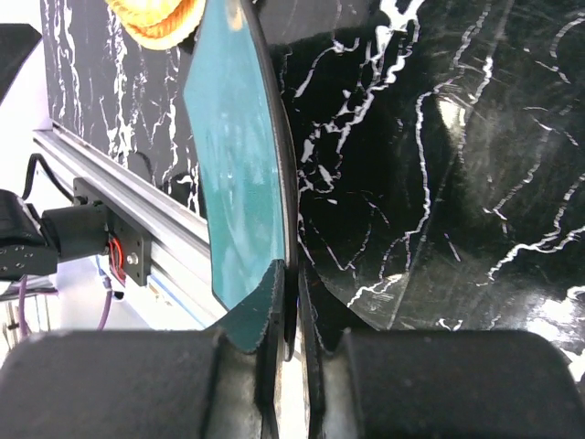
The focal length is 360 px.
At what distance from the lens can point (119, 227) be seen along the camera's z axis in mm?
413

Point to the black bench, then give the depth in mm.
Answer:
(439, 183), 174 mm

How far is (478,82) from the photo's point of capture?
0.15 m

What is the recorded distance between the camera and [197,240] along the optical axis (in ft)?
1.06

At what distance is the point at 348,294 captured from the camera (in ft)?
0.73

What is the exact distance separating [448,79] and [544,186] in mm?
63

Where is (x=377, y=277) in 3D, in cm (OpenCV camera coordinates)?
(4.7, 3.1, 20.6)

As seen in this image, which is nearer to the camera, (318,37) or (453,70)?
(453,70)

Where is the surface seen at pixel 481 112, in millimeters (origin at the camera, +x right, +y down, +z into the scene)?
(81, -49, 156)

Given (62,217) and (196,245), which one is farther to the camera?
(62,217)

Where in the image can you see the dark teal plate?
[239, 165]

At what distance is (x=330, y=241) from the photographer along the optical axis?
22.5 centimetres

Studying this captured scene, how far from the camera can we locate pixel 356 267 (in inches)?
8.49

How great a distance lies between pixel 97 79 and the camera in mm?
405

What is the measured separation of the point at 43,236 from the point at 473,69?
0.41m

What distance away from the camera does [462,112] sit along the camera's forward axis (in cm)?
16.1

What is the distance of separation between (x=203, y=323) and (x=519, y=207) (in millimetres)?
279

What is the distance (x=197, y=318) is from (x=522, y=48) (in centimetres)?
31.8

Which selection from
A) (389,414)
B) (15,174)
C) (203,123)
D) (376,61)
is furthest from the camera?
(15,174)
